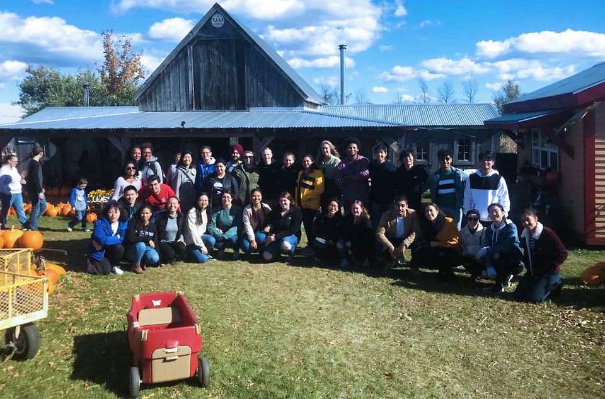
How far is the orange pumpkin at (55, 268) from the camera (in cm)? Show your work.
Endpoints: (45, 264), (66, 273)
Actual size ≈ 33.2 cm
Size in the image = √((66 - 45)² + (273 - 264)²) = 23 px
Focal length ≈ 520 px
Depth = focal length × actual size / size in the image = 520 × 33.2 / 23 = 750.6 cm
